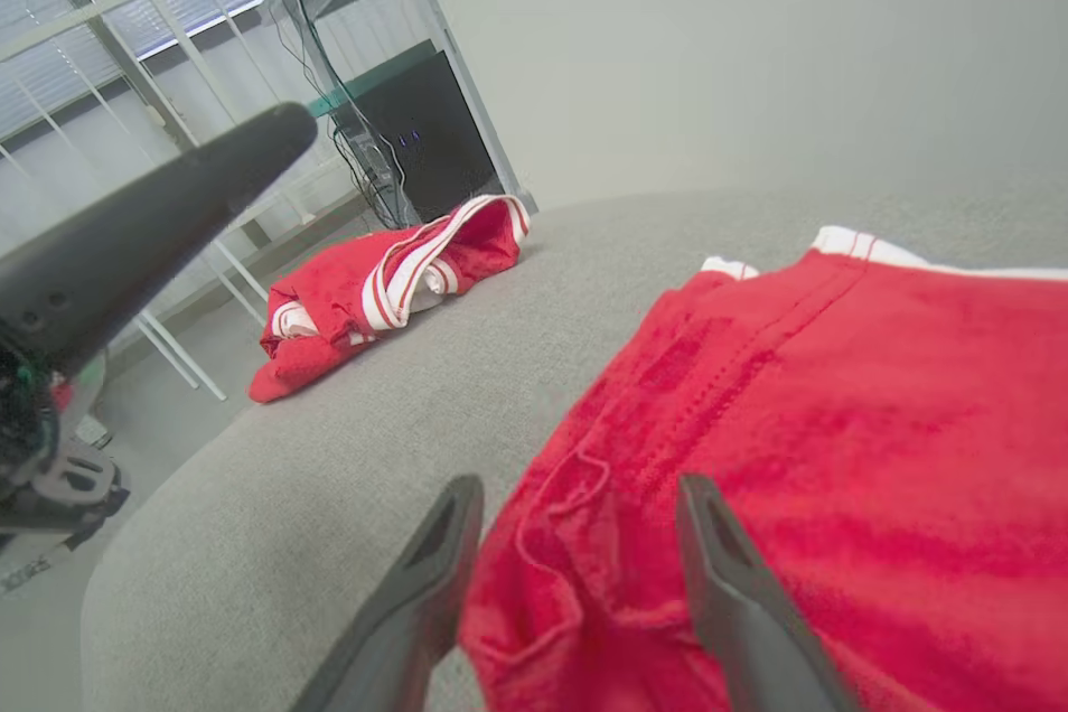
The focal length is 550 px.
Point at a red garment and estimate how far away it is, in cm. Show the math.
Pixel: (352, 286)
Endpoints: (263, 348), (516, 200)
Size in the image = sqrt((516 - 263)^2 + (348 - 200)^2) = 293 px
Physical size: about 22.5 cm
Distance = focal length * physical size / size in the image = 550 * 22.5 / 293 = 42.2 cm
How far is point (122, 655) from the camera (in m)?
0.268
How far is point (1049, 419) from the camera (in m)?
0.097
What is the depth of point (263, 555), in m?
0.257
